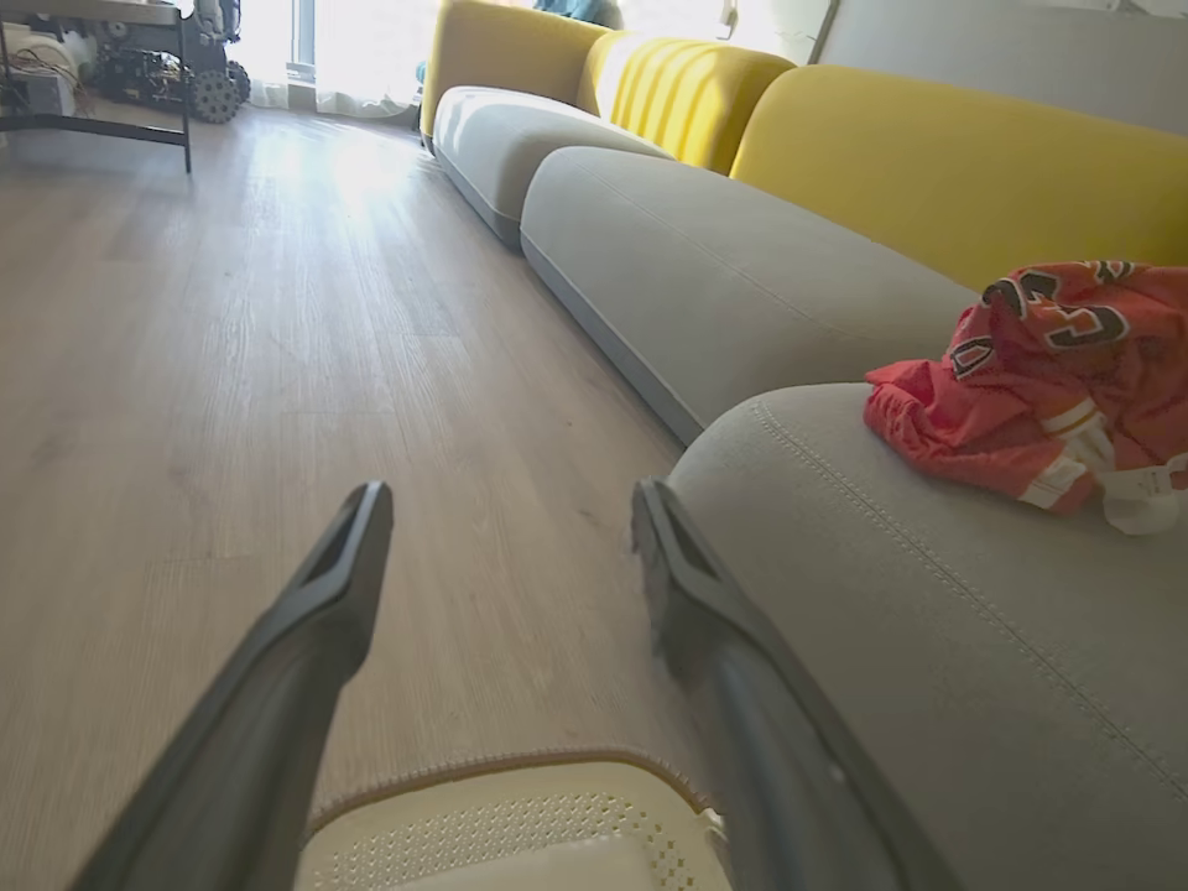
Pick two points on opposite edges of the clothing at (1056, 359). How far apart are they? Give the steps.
Actual size ≈ 16.7 cm
Opposite edges: (1015, 499), (1086, 261)
Size in pixels = √((1086 − 1015)² + (499 − 261)²) = 248 px
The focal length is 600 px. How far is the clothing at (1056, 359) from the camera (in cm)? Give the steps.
Distance from the camera = focal length × actual size ÷ size in pixels = 600 × 16.7 ÷ 248 = 40.4 cm
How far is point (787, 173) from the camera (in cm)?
161.7
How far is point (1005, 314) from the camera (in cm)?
39.7
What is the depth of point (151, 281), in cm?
129.5
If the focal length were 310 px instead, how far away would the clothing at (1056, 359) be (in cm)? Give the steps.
Distance from the camera = focal length × actual size ÷ size in pixels = 310 × 16.7 ÷ 248 = 20.9 cm
